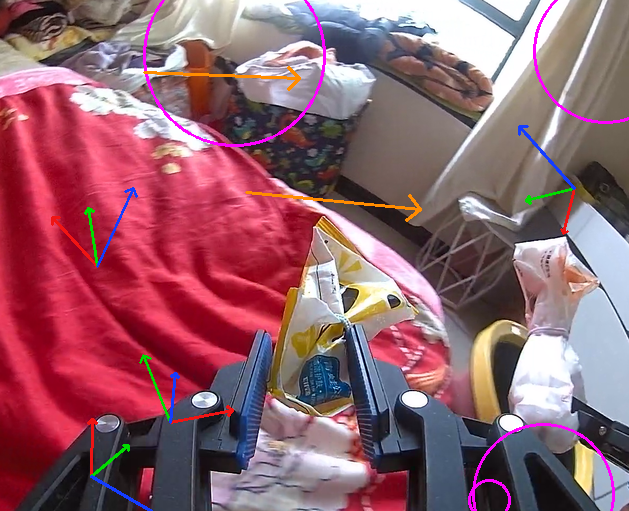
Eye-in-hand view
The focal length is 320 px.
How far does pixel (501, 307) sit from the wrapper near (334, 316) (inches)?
Around 61.1 inches

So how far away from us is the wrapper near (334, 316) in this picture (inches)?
Around 4.8 inches

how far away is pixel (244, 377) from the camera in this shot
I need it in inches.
Around 3.5 inches

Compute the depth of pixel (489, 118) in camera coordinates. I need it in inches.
Around 41.2 inches

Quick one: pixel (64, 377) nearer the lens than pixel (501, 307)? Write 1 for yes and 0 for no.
1

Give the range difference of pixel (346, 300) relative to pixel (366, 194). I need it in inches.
Around -56.1 inches

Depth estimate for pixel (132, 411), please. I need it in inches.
Around 5.3 inches

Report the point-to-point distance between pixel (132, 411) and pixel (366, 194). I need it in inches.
Around 60.0 inches

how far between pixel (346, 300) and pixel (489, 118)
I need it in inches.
Around 49.3 inches

